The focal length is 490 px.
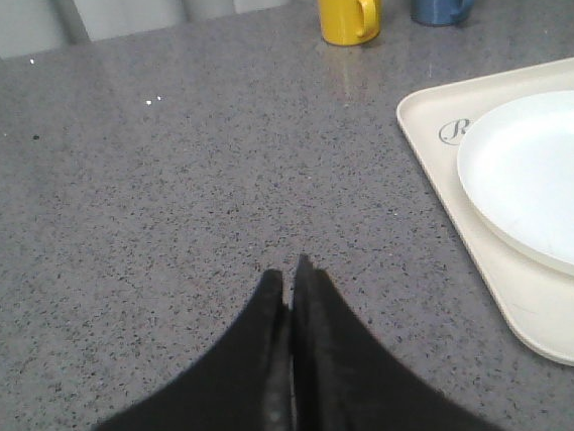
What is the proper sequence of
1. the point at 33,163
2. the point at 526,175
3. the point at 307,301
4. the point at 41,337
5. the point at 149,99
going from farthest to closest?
1. the point at 149,99
2. the point at 33,163
3. the point at 526,175
4. the point at 41,337
5. the point at 307,301

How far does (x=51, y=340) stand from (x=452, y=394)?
242 mm

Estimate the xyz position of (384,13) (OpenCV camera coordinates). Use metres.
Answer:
(0.120, -0.248, 0.597)

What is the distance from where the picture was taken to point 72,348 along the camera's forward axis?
316 mm

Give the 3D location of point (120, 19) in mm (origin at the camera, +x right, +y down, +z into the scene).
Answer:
(-218, -256, 646)

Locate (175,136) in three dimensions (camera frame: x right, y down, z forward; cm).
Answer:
(-10.7, -7.5, 47.1)

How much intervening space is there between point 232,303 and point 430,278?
12.6cm

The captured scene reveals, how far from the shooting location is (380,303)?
0.993ft

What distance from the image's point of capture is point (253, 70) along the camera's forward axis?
1.785ft

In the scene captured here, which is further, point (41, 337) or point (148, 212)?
point (148, 212)

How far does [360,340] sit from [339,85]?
437 millimetres

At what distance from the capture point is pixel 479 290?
0.299 metres

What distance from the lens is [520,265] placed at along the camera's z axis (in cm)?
30.3

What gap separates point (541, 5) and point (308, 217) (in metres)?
0.408

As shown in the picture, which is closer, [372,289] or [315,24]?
[372,289]

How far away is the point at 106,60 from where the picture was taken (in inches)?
24.31

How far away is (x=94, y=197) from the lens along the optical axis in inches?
16.63

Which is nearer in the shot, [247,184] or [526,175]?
[526,175]

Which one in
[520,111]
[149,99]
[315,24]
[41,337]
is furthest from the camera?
[315,24]

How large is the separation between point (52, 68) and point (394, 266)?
1.708 feet

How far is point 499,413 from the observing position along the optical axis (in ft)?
0.811

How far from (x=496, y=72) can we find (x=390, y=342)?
31.3 centimetres

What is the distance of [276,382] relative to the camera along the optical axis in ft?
0.260
